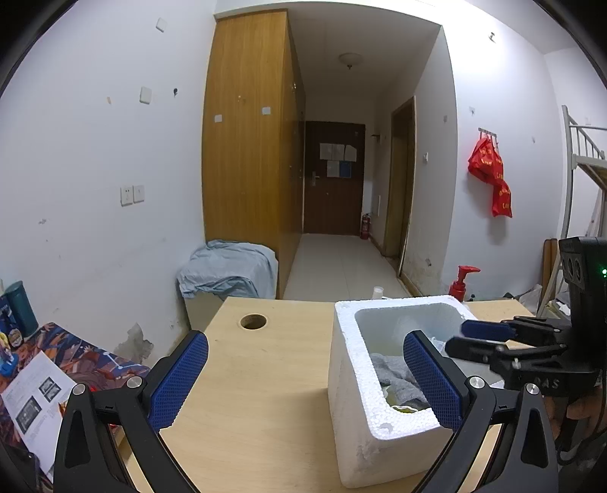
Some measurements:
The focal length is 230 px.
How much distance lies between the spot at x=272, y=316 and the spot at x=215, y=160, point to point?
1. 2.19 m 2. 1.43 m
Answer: 2
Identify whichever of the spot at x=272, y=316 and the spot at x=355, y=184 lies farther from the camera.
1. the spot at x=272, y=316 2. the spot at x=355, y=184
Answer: 2
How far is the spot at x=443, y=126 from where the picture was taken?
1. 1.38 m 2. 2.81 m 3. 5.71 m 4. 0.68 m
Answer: 1
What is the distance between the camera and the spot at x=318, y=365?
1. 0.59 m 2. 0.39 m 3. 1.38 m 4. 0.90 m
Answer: 2
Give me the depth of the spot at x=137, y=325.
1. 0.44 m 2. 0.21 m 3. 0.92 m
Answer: 3
